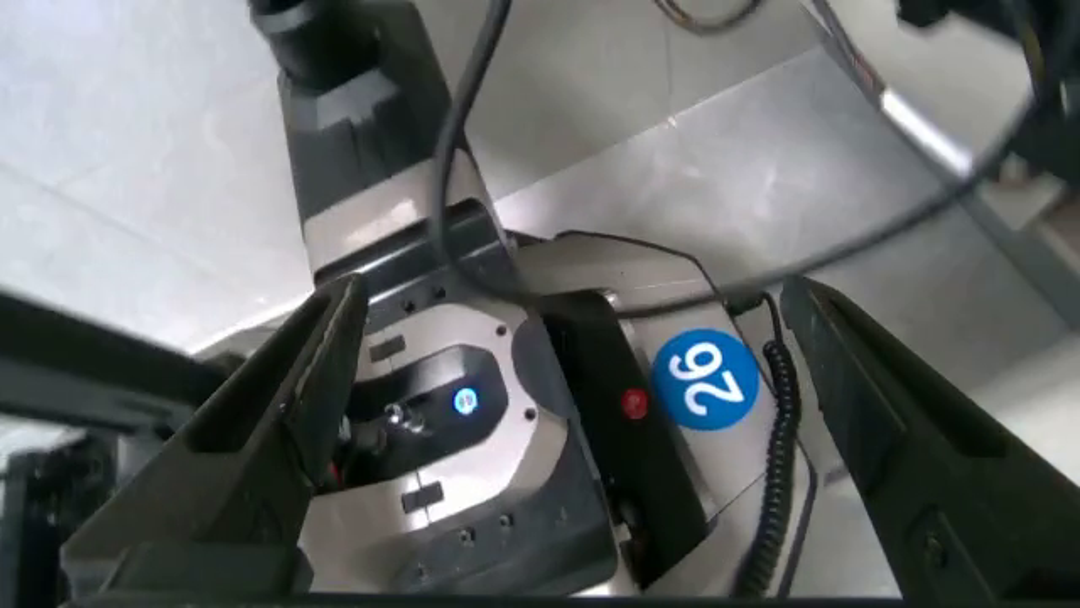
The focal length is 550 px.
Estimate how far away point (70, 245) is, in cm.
70.1
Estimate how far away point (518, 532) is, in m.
0.31
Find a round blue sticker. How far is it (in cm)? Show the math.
Position in the image: (706, 380)
Opposite edges: (652, 380), (758, 380)
Apparent span = 758 − 652 = 106 px
Real span ≈ 9.6 cm
Depth = focal length × real span ÷ apparent span = 550 × 9.6 ÷ 106 = 49.8 cm
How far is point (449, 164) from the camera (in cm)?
39.5
